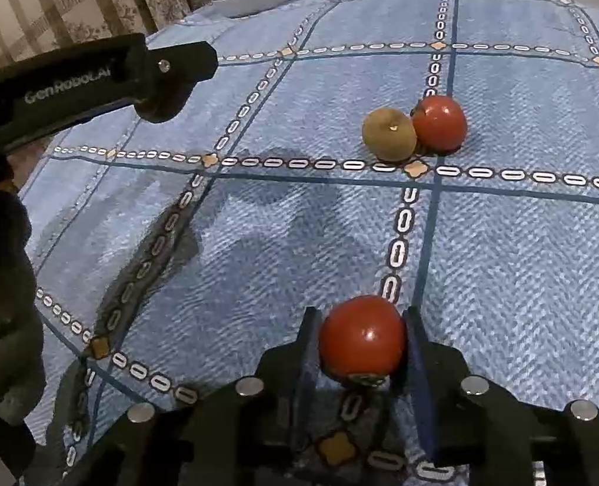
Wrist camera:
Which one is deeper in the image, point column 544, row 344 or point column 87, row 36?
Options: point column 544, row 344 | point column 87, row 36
point column 87, row 36
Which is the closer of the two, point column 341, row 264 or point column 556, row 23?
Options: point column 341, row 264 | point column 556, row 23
point column 341, row 264
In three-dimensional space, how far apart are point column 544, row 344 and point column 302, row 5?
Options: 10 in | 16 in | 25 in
16 in
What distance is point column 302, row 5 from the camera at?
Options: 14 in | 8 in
14 in
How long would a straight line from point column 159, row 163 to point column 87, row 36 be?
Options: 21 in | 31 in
31 in
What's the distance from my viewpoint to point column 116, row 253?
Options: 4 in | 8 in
8 in
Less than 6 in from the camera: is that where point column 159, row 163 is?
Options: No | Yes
No
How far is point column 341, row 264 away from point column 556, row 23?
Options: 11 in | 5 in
11 in
